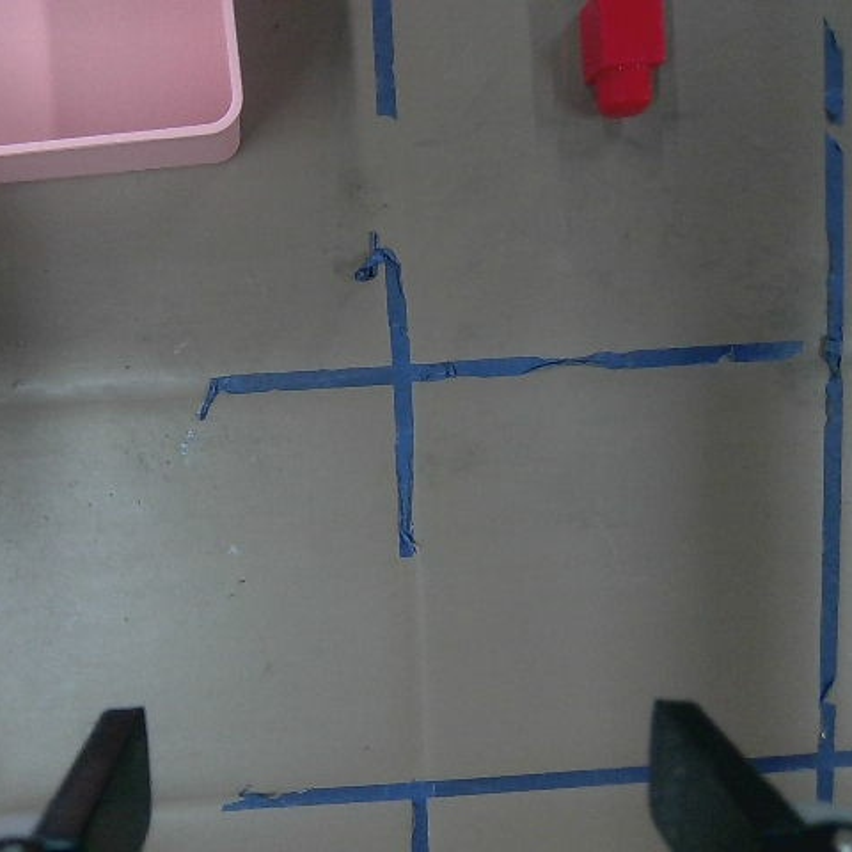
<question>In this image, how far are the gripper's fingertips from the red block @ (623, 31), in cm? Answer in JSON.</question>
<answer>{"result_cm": 36.8}</answer>
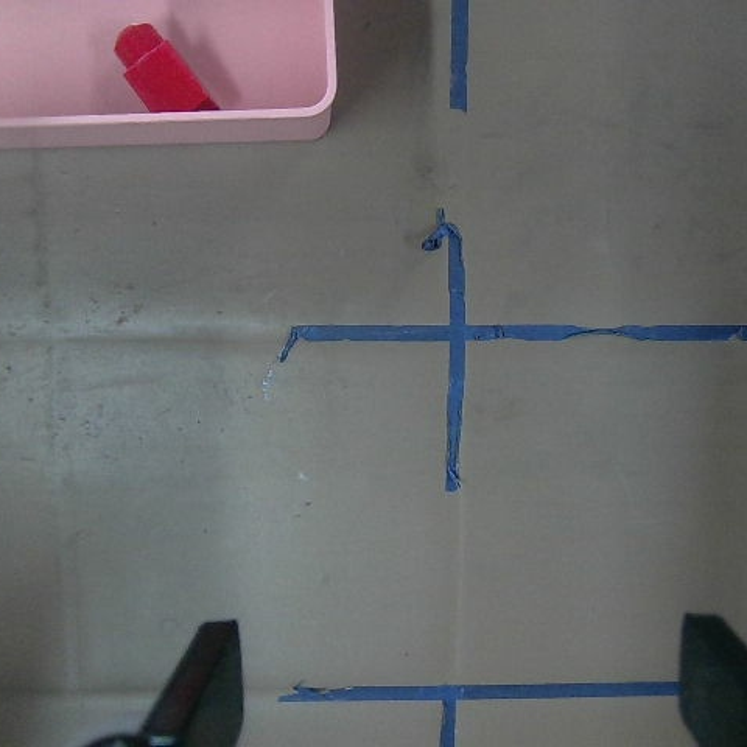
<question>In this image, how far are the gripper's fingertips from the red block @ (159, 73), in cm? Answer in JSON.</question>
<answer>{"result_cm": 35.6}</answer>
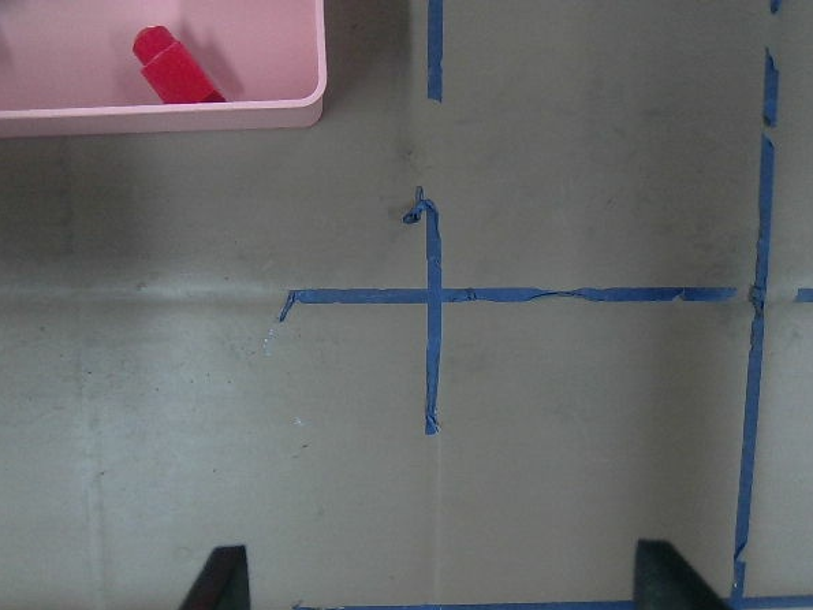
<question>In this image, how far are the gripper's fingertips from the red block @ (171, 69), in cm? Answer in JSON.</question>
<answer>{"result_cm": 35.7}</answer>
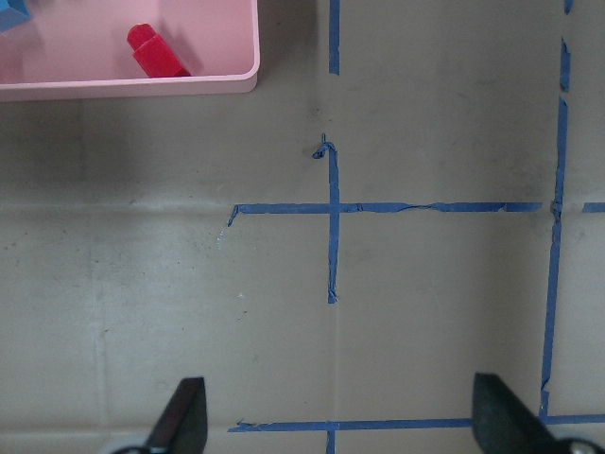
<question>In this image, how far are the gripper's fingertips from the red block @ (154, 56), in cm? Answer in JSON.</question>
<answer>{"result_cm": 35.5}</answer>
